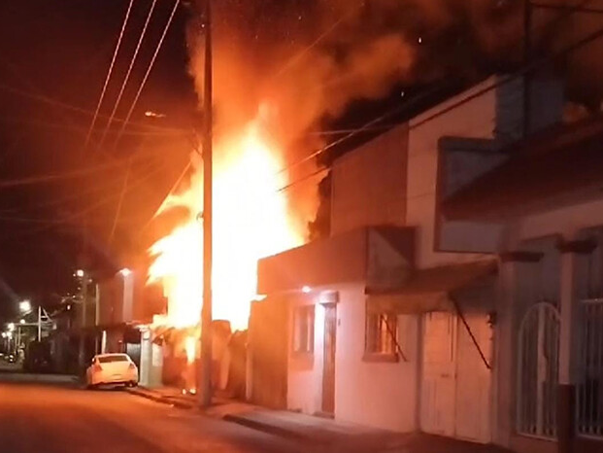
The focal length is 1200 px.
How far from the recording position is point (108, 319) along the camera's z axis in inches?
2597

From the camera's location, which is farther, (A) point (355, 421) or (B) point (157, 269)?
(B) point (157, 269)

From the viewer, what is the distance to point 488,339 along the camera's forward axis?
18.2 metres

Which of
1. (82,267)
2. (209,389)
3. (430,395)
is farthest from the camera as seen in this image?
(82,267)

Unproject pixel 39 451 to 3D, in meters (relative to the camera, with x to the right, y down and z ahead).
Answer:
(-3.69, 3.17, 16.87)

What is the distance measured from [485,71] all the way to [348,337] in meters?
6.07

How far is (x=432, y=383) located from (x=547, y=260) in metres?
3.46

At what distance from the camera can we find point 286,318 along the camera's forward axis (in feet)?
95.9

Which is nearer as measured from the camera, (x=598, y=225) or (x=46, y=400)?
(x=598, y=225)

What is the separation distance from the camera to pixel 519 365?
57.6ft

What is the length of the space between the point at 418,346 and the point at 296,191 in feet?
45.2

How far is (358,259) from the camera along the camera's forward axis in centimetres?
2150

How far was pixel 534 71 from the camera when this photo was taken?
18532 mm

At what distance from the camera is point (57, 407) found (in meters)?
29.4

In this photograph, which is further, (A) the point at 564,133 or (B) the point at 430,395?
(B) the point at 430,395

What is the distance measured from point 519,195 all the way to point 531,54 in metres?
4.24

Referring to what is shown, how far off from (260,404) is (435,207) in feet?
43.0

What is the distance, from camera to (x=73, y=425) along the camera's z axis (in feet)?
74.9

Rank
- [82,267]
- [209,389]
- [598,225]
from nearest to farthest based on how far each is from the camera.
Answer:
[598,225]
[209,389]
[82,267]

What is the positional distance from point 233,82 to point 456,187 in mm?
18428

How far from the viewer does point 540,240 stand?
1694 centimetres

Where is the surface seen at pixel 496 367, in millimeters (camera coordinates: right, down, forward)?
(2892, 2094, 17779)

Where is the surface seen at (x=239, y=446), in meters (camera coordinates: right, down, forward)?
(-0.98, 3.48, 18.96)
